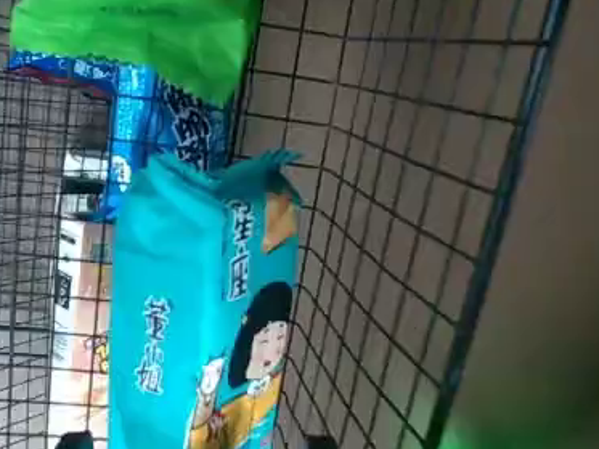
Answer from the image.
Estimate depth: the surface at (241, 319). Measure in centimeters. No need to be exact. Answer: 15
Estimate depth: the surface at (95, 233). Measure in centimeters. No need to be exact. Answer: 33
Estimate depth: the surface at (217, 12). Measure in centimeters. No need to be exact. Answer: 14
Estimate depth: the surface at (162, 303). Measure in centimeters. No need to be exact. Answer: 15
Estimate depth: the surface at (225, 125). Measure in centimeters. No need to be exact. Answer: 36
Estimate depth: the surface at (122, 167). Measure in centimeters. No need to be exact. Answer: 32
